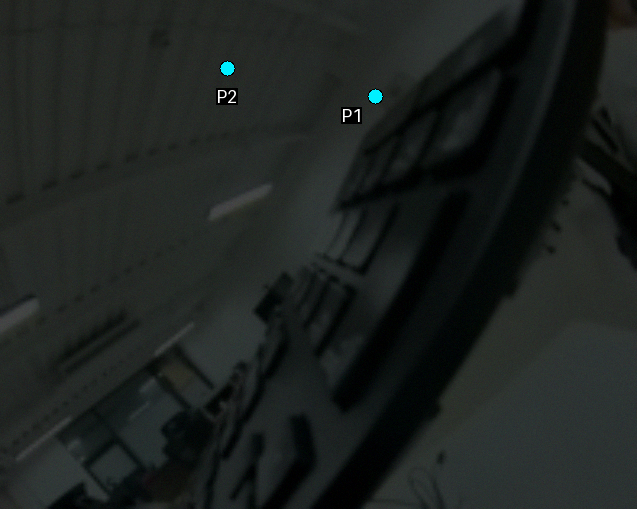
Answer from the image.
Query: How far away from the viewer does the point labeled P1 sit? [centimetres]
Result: 396 centimeters
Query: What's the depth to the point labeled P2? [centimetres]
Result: 271 centimeters
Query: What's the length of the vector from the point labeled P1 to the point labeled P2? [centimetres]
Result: 187 centimeters
